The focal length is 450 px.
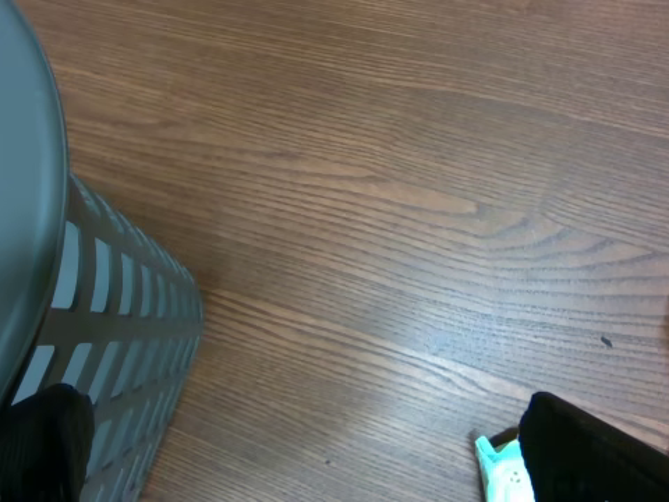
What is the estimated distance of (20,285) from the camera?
7.8 cm

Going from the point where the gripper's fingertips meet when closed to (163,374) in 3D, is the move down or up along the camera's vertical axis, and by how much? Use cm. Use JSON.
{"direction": "down", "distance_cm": 3.8}

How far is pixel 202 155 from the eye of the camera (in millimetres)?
377

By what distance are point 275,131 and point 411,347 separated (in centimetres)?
20.6

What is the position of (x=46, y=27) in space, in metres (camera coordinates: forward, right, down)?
(0.406, -0.272, -0.212)

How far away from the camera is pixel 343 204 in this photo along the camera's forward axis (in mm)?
365

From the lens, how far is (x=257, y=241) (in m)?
0.361

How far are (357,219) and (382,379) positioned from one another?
4.89 inches

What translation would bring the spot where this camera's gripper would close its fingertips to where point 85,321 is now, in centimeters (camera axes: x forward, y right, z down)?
(3.9, -6.9, -1.2)

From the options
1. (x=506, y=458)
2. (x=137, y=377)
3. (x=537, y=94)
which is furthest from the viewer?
(x=537, y=94)

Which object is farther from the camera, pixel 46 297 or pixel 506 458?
pixel 506 458

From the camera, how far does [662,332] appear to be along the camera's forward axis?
34.1 cm

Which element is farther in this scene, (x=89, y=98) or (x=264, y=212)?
(x=89, y=98)

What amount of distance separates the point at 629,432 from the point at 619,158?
204 millimetres

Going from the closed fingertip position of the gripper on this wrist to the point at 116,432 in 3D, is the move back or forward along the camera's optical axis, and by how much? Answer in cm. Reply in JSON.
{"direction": "forward", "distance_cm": 10.1}

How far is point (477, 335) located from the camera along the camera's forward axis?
0.344 meters

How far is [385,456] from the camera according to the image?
13.00 inches

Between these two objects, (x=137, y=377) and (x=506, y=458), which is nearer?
(x=137, y=377)

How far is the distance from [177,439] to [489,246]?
0.281 m

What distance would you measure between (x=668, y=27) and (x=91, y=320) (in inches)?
18.67

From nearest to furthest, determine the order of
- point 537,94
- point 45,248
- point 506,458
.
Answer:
point 45,248
point 506,458
point 537,94

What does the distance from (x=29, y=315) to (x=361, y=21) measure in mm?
390

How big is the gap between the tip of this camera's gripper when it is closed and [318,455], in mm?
264

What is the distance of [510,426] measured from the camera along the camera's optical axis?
1.087 feet

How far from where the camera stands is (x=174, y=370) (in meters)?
0.285

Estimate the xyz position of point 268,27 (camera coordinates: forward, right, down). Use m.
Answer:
(0.398, -0.060, -0.199)

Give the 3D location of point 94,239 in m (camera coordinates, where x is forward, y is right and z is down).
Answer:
(0.140, -0.077, -0.004)
